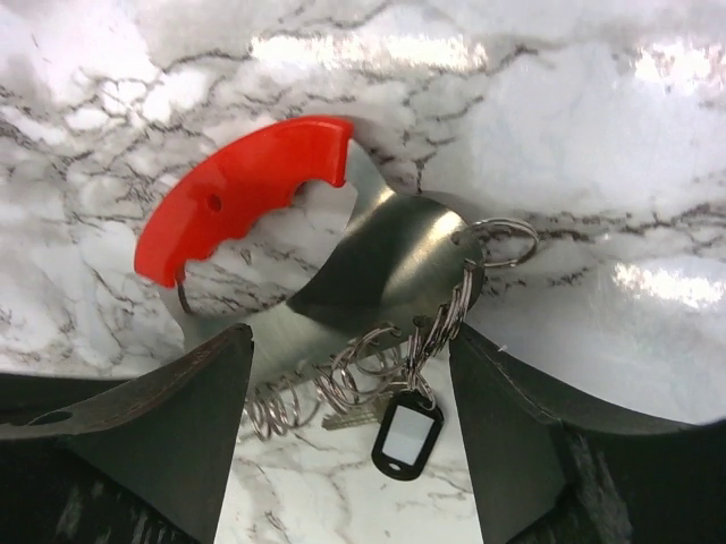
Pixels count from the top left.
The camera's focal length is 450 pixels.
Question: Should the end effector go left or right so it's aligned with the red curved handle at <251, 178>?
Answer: left

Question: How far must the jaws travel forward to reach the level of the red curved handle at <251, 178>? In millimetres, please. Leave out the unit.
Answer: 39

